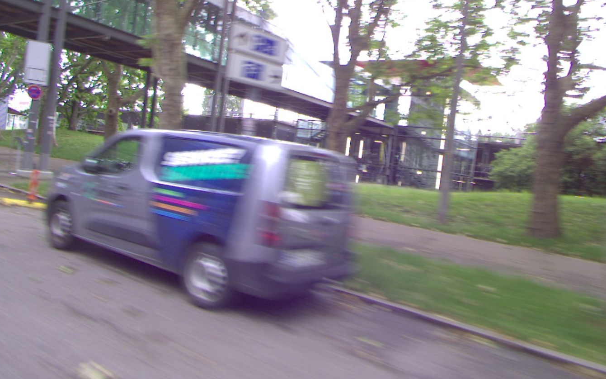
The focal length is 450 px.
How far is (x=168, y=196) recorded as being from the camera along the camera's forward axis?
5.13m

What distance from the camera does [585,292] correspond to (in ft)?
23.3

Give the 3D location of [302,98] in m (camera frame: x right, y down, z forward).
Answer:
(-0.02, -4.76, 24.20)

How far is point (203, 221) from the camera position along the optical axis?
15.6ft

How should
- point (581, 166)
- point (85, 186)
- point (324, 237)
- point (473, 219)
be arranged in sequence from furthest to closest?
1. point (581, 166)
2. point (473, 219)
3. point (85, 186)
4. point (324, 237)

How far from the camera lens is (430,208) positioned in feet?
52.8

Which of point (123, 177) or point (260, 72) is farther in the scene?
point (260, 72)

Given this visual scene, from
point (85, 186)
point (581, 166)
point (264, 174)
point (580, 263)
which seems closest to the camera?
point (264, 174)

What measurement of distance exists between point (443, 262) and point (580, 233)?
305 inches

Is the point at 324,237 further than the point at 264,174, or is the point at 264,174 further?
the point at 324,237

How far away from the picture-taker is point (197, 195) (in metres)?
4.89

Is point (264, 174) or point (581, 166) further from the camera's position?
point (581, 166)

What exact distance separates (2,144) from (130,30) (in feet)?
62.6

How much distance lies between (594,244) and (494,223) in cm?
316

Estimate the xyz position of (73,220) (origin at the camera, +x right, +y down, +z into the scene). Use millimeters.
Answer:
(-3017, 379, 6296)

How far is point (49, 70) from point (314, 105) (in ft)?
51.0

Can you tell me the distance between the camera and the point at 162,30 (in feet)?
33.4

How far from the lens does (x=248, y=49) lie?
823 centimetres

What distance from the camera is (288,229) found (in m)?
4.43

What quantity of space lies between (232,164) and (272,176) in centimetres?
53

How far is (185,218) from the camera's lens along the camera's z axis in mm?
4940

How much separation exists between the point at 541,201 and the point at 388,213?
4.64 metres

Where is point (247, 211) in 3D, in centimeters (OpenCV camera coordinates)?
(-53, 21, 442)
